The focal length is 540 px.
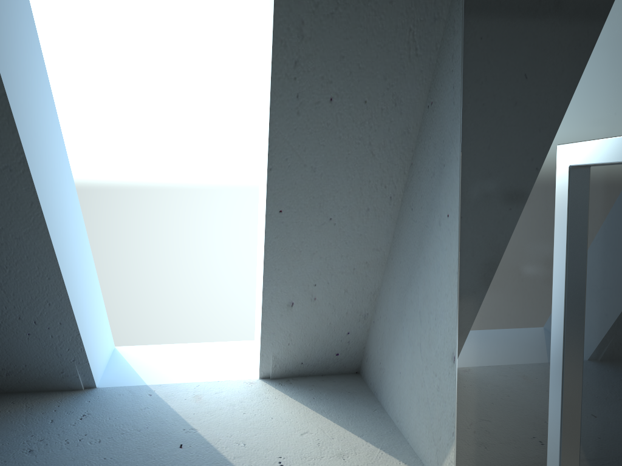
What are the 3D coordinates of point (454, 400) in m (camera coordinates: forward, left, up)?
(1.35, -0.36, -0.42)

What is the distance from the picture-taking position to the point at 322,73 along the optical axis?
142 cm

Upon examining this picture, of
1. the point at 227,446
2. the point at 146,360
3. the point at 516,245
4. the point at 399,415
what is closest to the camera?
the point at 516,245

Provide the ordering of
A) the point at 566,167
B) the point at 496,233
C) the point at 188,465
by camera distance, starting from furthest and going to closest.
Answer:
the point at 188,465 > the point at 496,233 > the point at 566,167

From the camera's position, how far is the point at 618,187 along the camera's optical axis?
2.53 feet

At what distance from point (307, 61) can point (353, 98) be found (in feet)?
0.56

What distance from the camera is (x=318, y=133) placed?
1543 millimetres

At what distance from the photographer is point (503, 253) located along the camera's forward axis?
110 cm

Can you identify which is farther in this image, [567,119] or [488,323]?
[488,323]

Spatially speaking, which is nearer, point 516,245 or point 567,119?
point 567,119

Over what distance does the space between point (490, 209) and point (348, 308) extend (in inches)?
39.7

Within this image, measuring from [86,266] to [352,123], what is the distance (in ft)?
3.98

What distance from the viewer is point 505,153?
42.8 inches

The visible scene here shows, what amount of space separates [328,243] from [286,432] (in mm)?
645

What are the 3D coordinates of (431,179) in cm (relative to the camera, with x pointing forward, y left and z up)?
(149, -33, 15)

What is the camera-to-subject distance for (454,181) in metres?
1.33

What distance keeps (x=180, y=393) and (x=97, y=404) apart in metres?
0.31

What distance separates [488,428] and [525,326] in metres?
0.30

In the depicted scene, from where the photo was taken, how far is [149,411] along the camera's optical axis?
1.97 meters

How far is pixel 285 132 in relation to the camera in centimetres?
153

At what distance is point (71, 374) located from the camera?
6.96 ft

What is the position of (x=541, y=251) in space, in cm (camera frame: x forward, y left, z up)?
(97, -41, -3)
